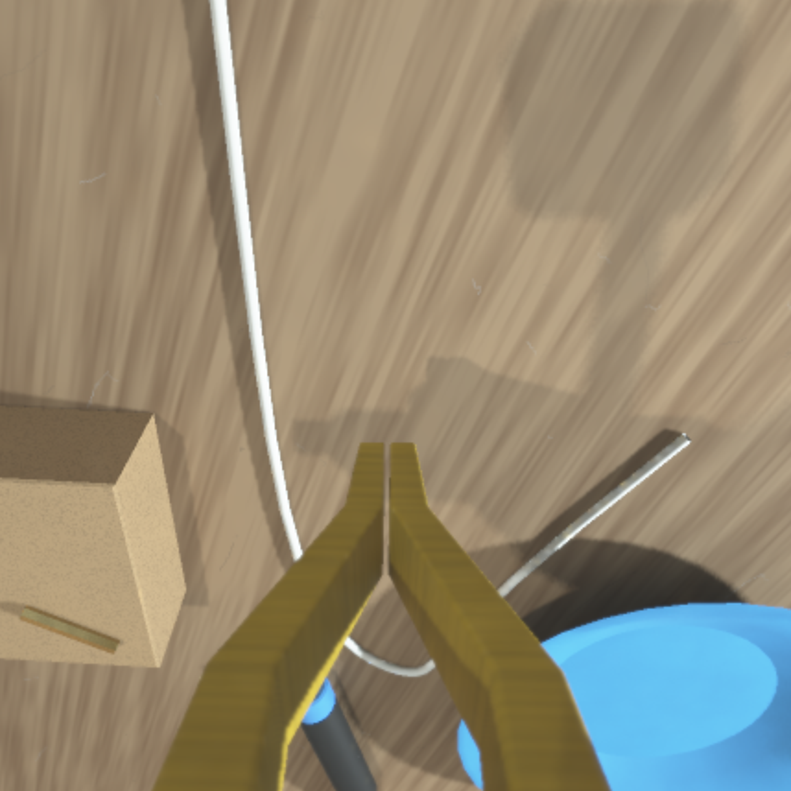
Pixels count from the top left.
the driver bit lateral side vs the fingertips: left
tool tip to the plate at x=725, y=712 along axis (inches): 2.3
the box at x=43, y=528 lateral side vs the fingertips: left
